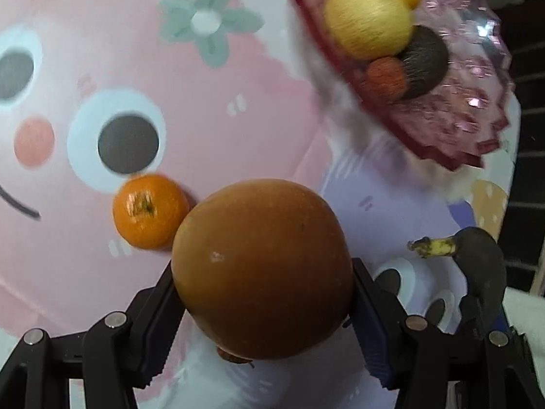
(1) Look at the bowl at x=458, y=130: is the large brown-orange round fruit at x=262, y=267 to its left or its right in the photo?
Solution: left
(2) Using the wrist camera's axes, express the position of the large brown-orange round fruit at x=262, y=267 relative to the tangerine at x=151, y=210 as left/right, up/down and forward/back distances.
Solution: right 2.3 inches, then down 0.4 inches, then back 2.6 inches
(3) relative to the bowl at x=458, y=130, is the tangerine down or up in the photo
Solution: down
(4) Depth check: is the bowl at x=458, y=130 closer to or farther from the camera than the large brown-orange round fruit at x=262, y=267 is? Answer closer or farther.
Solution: farther
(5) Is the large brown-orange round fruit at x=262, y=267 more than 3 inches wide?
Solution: no
